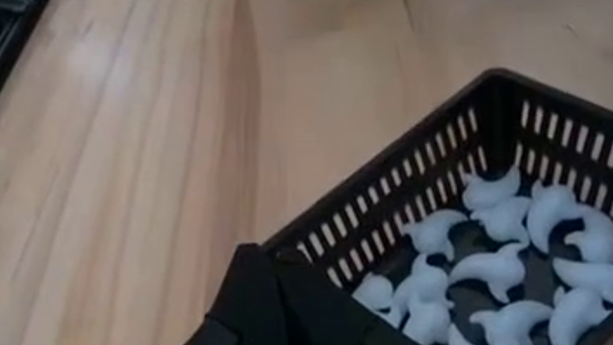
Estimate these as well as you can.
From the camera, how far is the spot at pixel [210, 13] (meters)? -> 0.507 meters
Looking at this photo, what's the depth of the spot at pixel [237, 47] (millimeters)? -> 455 millimeters
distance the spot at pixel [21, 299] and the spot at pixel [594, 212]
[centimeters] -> 31.6 centimeters
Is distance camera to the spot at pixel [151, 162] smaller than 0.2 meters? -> No
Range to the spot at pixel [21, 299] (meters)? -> 0.331 meters
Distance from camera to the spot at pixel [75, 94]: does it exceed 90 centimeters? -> No
